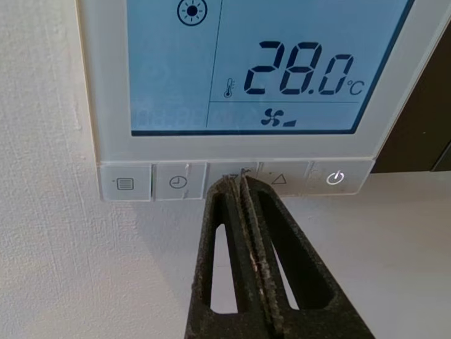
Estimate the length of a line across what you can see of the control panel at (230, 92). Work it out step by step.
Real size ≈ 8.4 cm
Edge pixels: (87, 92), (410, 92)
Size in the image = 410 − 87 = 323 px
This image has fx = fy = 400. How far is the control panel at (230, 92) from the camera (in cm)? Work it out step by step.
Distance from the camera = focal length × real size ÷ size in the image = 400 × 8.4 ÷ 323 = 10.4 cm
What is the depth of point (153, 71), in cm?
9.4
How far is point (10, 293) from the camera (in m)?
0.177
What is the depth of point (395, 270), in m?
0.203
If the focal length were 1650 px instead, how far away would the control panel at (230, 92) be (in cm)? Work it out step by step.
Distance from the camera = focal length × real size ÷ size in the image = 1650 × 8.4 ÷ 323 = 42.9 cm
